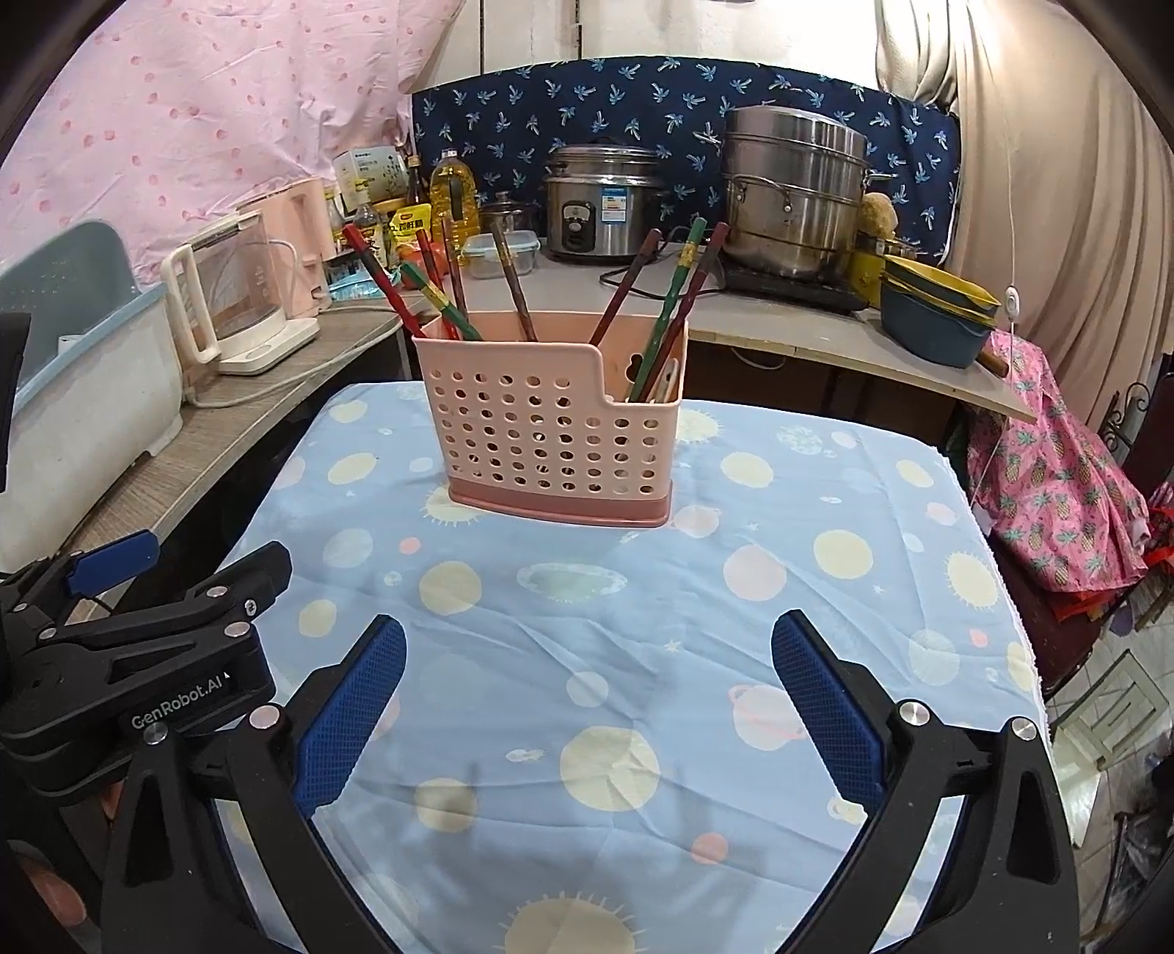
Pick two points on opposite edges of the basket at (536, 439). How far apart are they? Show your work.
Physical span ≈ 15.8 cm
Opposite edges: (540, 519), (552, 312)
Apparent span = √((552 − 540)² + (519 − 312)²) = 207 px
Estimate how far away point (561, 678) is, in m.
0.253
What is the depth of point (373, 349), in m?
0.609
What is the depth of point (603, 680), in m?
0.251
